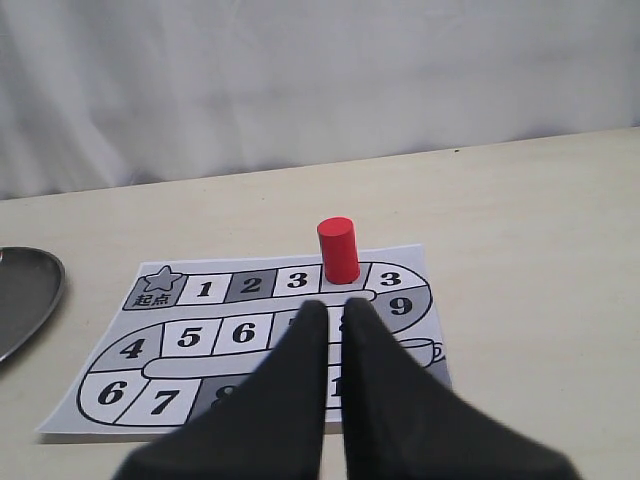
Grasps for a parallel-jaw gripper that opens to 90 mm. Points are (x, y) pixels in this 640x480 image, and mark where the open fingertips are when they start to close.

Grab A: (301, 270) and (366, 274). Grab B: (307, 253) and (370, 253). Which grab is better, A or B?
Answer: B

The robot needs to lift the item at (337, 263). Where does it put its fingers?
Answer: [[309, 258], [368, 250]]

